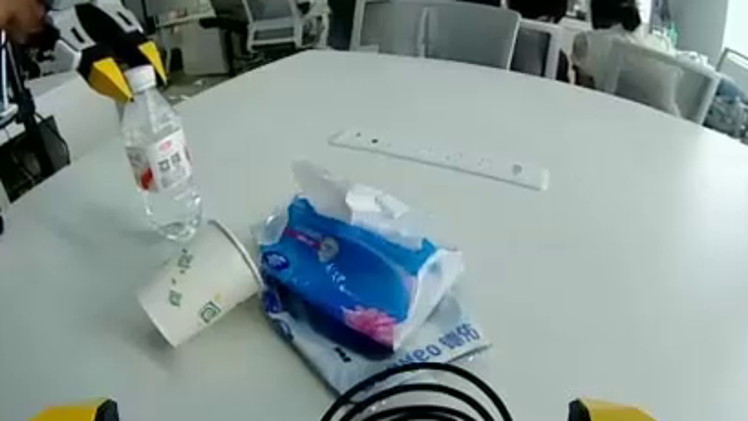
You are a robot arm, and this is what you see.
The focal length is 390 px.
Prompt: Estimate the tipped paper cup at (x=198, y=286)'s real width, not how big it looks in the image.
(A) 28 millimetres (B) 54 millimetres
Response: B

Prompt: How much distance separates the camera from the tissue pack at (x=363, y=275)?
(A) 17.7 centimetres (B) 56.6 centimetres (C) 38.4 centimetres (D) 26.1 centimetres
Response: D

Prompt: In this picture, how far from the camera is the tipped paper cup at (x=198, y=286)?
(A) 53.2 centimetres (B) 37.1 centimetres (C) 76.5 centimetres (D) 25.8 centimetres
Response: D

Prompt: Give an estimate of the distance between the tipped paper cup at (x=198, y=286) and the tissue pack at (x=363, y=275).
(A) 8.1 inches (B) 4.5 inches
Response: B

